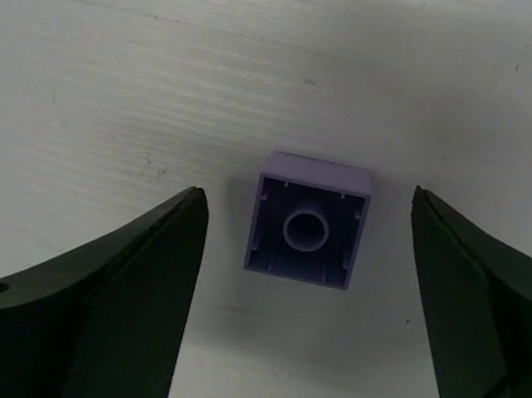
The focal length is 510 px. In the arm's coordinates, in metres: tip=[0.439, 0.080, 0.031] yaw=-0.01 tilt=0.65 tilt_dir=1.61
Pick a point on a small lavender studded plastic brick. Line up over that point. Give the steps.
Small lavender studded plastic brick: at (310, 205)
Where the gripper would land: (308, 201)
Offset right in the picture ~ 0.001 m
Offset up in the picture ~ 0.000 m
Picture right, in the arm's axes = (cos(yaw), sin(yaw)) = (cos(-0.01), sin(-0.01)) = (1.000, -0.010)
Picture up, in the arm's axes = (-sin(yaw), cos(yaw)) = (0.010, 1.000)
Move = offset right * picture right + offset up * picture up = 0.001 * (1.000, -0.010) + 0.000 * (0.010, 1.000) = (0.001, 0.000) m
New position = tip + move = (0.439, 0.080) + (0.001, 0.000) = (0.440, 0.080) m
Length of the move = sqrt(0.001**2 + 0.000**2) = 0.001 m
Lined up before moving (within 0.02 m)? 0.001 < 0.02, so yes
